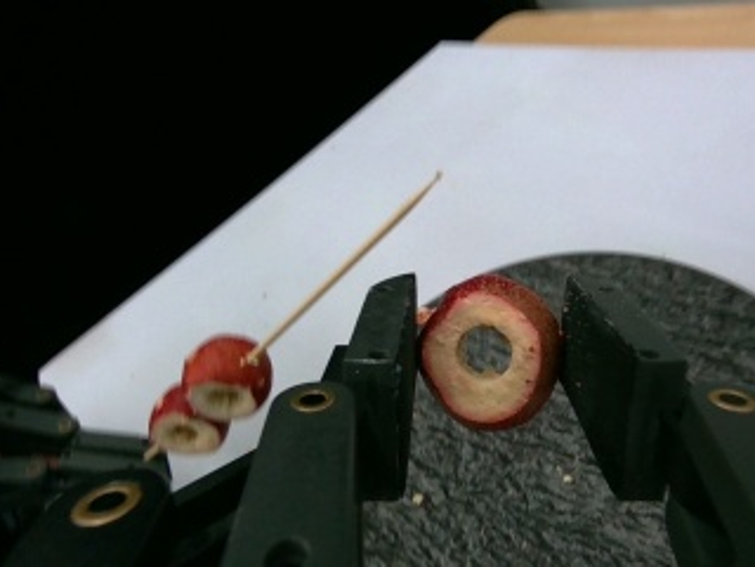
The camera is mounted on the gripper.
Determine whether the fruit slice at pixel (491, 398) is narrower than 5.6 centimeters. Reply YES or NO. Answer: YES.
